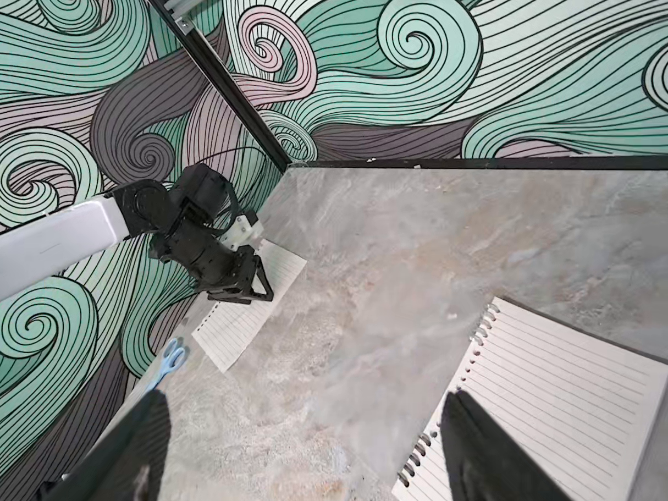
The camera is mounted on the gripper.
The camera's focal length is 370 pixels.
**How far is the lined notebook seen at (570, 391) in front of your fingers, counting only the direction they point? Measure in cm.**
Something like 16.3 centimeters.

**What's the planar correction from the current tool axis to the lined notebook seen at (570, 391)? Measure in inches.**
You'd move 9.4 inches right and 7.8 inches down.

